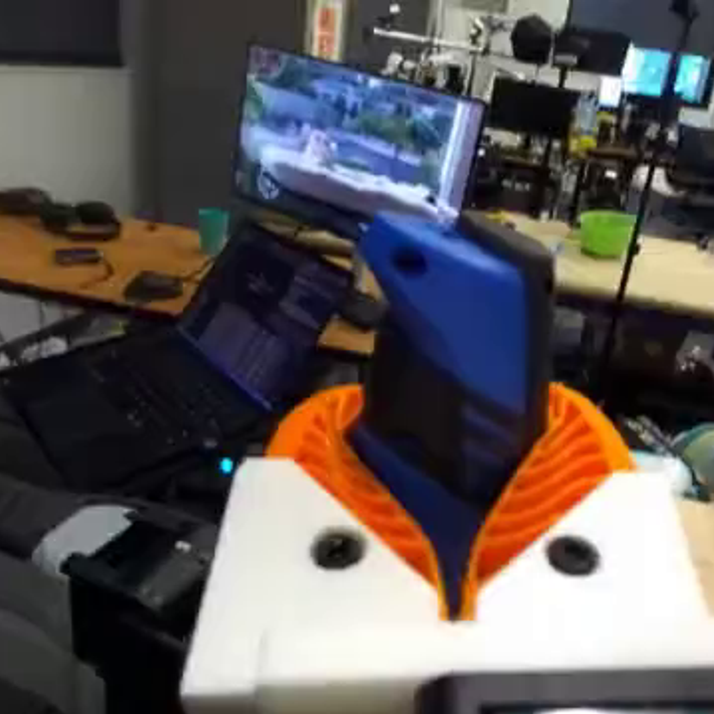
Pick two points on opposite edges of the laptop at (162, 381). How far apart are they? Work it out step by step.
Real span ≈ 41.8 cm
Edges: (47, 452), (344, 271)
Apparent span = √((344 − 47)² + (452 − 271)²) = 348 px
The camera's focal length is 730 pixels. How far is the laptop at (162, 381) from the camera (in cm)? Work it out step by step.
Distance = focal length × real span / apparent span = 730 × 41.8 / 348 = 87.7 cm
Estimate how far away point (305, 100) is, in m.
1.653
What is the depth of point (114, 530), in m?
0.403
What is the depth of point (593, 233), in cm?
275.0
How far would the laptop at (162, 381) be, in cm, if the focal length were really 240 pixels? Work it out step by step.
Distance = focal length × real span / apparent span = 240 × 41.8 / 348 = 28.8 cm
